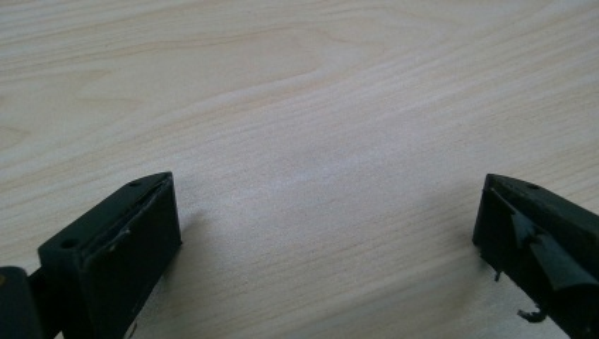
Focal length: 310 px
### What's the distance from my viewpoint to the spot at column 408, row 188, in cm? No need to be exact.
11 centimeters

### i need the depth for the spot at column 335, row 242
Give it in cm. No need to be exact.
10 centimeters

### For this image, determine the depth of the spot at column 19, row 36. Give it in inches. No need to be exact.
5 inches

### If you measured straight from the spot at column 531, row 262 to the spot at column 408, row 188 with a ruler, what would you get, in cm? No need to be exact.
4 centimeters

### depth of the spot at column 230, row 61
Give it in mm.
131 millimeters

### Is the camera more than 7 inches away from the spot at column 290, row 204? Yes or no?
No

